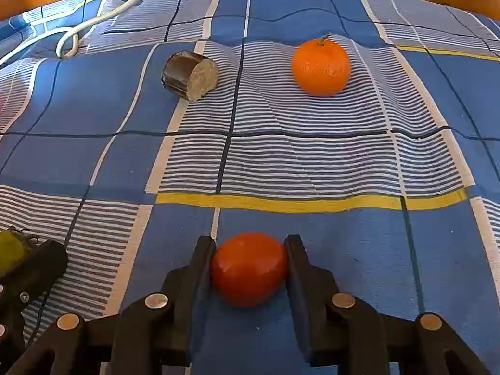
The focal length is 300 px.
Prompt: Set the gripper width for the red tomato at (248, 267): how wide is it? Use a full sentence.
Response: Side to side, the width of the red tomato at (248, 267) is about 29mm.

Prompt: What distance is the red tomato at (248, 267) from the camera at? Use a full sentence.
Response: In camera coordinates, the red tomato at (248, 267) has a depth of 98mm.

